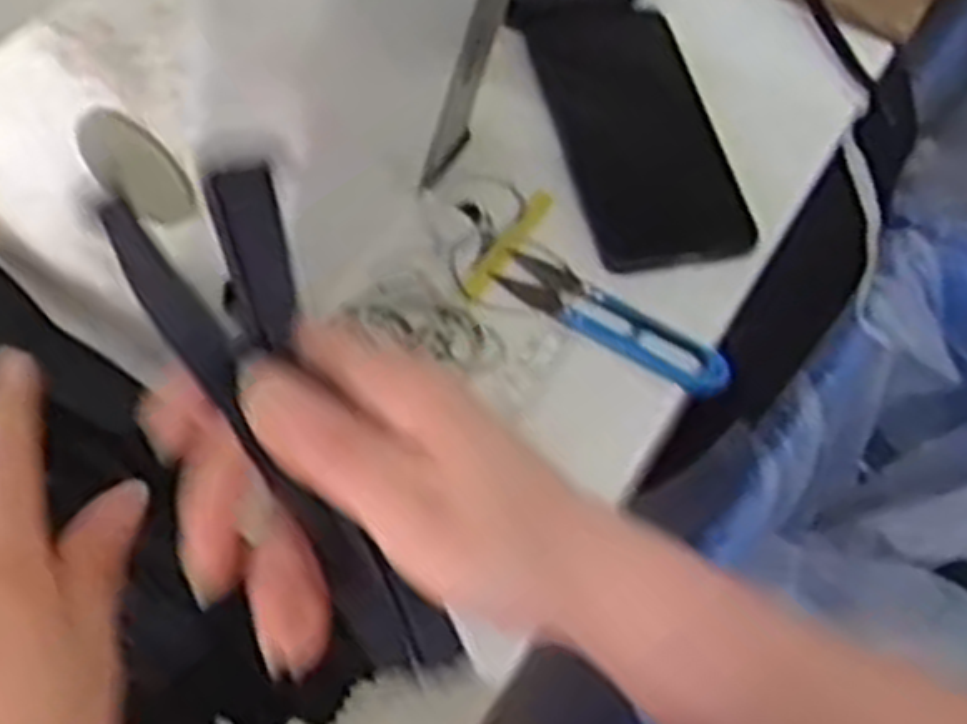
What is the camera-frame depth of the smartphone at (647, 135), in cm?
65.2
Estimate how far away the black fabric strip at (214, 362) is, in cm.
35.0
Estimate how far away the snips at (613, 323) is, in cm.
59.7
